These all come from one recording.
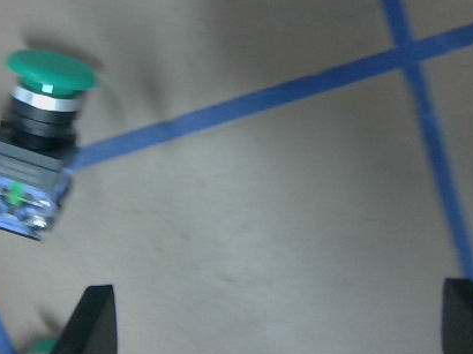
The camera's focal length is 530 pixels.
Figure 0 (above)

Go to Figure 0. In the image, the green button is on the left.
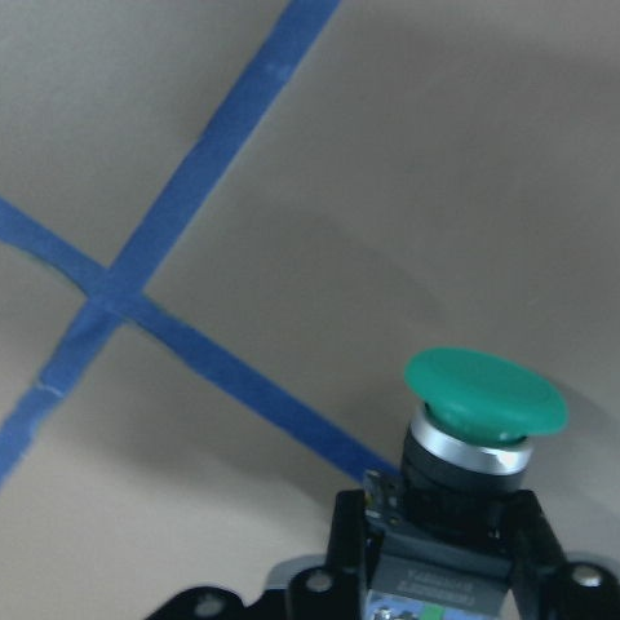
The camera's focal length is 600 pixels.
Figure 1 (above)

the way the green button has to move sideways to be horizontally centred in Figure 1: left.
